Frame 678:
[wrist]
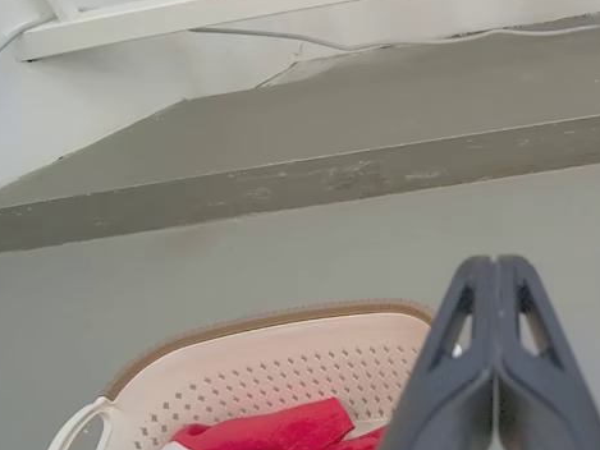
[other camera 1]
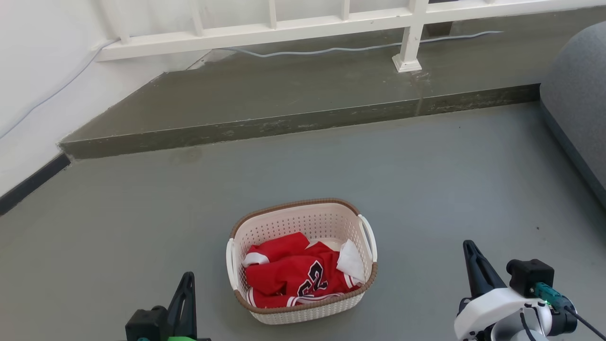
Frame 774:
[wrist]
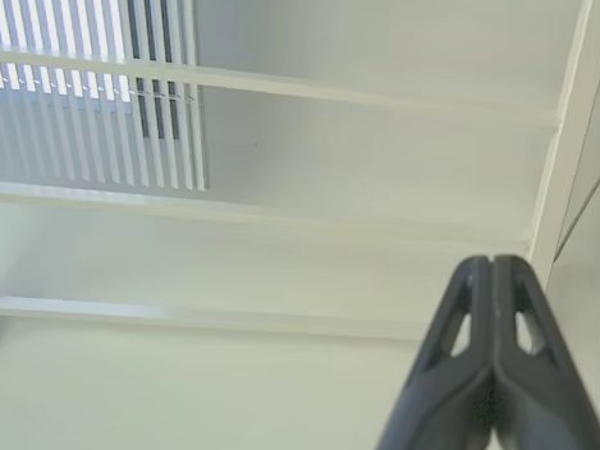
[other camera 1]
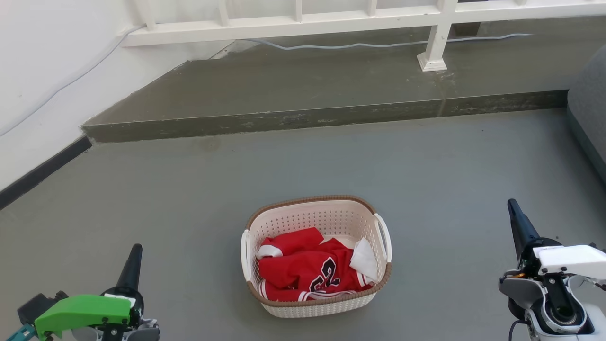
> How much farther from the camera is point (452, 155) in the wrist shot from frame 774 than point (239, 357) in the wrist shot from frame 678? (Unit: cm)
53.1 centimetres
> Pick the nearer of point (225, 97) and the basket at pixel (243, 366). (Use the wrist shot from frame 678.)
the basket at pixel (243, 366)
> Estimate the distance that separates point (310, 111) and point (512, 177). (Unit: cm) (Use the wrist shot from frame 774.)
37.6 centimetres
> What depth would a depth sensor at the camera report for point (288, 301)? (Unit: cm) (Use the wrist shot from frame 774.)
109.2 centimetres
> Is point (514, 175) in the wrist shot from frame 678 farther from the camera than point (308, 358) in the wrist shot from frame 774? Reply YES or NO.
NO
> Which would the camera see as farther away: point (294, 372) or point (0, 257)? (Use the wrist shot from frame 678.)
point (0, 257)
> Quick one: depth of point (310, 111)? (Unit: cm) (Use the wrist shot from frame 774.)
110.7 centimetres
